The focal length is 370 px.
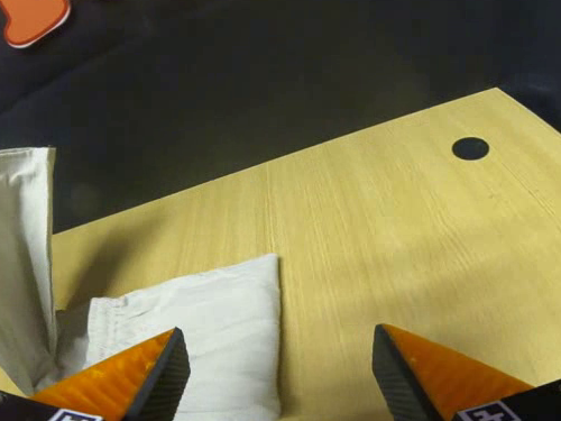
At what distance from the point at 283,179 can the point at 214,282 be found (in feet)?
0.801

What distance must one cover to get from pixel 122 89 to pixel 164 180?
0.229 meters

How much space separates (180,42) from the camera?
40.6 cm

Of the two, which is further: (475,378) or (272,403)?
(272,403)

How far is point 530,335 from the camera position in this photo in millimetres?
256

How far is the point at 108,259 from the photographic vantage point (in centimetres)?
60.7

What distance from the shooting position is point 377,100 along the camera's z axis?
531 millimetres

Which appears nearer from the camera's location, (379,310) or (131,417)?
(131,417)

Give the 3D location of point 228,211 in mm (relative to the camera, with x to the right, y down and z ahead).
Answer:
(-85, 3, 586)

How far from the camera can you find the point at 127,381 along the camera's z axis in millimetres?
104

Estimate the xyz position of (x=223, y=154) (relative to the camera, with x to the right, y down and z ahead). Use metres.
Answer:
(-0.097, -0.109, 0.605)

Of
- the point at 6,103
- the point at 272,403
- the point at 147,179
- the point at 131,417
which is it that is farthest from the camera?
the point at 147,179

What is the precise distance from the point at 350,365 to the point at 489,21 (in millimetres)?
550

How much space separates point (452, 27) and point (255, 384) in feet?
1.827

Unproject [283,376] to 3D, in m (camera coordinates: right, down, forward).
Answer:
(0.004, 0.200, 0.344)

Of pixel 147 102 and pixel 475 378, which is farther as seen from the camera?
pixel 147 102

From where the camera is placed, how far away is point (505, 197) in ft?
1.232

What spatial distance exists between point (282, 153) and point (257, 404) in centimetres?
46.0

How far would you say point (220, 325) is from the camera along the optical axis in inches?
14.32

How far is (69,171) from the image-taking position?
1.924 ft

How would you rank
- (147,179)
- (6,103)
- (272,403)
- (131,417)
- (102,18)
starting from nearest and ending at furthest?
(131,417) < (272,403) < (102,18) < (6,103) < (147,179)

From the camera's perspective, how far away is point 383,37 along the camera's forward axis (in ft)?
1.402

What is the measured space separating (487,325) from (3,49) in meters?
0.706
